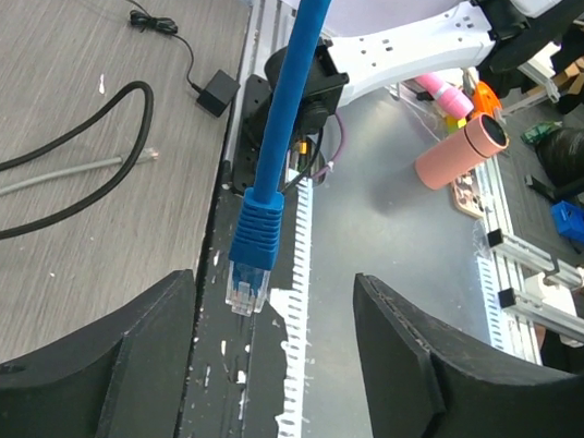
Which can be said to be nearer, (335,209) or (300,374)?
(300,374)

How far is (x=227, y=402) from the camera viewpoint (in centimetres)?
44.0

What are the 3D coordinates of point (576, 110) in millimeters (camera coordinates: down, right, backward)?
(-924, 2428, -4049)

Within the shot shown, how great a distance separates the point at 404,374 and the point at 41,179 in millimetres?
430

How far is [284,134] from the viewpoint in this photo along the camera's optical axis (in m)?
0.12

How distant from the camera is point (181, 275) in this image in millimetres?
134

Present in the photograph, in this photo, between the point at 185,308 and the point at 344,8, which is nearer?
the point at 185,308

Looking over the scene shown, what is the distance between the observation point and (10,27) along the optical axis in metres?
0.48

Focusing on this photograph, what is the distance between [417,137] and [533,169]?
2809 millimetres

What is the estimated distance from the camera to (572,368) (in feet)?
2.86

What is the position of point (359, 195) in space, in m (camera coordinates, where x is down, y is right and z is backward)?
(-0.034, 0.096, -0.683)

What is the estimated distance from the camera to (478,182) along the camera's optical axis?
88.4 cm

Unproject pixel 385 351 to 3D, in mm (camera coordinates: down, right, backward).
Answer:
(29, 20, -102)

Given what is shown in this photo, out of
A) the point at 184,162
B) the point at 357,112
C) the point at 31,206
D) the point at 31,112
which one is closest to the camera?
the point at 31,206

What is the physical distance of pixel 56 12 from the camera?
521 mm

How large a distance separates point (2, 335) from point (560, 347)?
901mm

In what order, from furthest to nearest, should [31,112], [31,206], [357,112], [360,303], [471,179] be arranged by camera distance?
[471,179]
[357,112]
[31,112]
[31,206]
[360,303]

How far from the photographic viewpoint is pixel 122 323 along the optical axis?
95 millimetres

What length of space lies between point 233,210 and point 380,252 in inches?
8.96

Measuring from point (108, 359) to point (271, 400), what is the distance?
16.48 inches

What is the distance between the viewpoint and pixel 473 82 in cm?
104.1

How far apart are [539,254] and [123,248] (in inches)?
29.22

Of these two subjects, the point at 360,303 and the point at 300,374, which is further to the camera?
the point at 300,374
